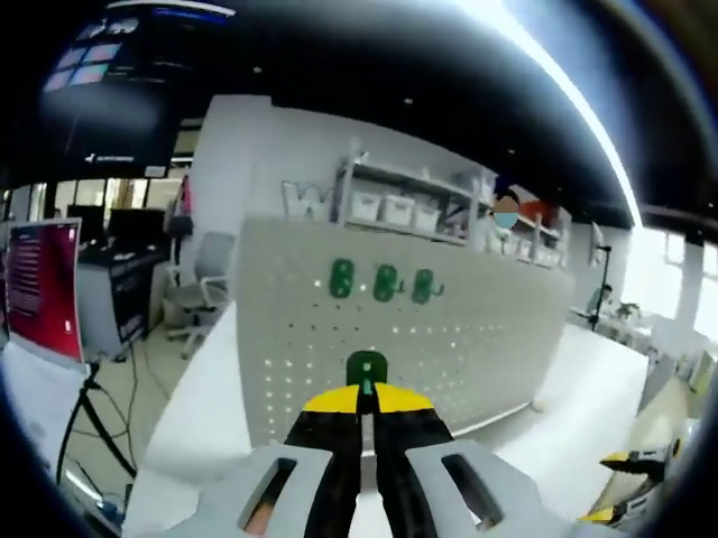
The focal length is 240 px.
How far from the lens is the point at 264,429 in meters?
0.275

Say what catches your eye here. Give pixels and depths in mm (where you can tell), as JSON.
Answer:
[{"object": "upright green hook", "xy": [366, 368], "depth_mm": 125}, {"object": "big dark display screen", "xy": [101, 107]}, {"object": "grey office chair", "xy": [202, 280], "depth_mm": 1509}]

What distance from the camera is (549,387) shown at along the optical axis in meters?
0.552

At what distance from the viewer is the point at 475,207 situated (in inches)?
97.71

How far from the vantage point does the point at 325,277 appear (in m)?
0.257

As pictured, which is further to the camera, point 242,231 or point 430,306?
point 430,306

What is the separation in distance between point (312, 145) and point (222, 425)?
2765 mm

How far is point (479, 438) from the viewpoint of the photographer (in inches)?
14.83

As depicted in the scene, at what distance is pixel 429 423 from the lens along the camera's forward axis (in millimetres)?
67

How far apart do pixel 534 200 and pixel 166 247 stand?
5673 millimetres

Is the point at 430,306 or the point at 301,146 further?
the point at 301,146

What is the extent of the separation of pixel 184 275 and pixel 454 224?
3.348 meters

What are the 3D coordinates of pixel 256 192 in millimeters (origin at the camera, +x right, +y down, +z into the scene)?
(-1166, -907, 2330)

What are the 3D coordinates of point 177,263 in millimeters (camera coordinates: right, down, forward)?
(-2033, -120, 2052)

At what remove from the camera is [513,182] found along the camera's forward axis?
3397 mm

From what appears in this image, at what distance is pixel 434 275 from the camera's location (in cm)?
29.5

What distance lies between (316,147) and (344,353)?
2.715m

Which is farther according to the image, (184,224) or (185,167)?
(185,167)
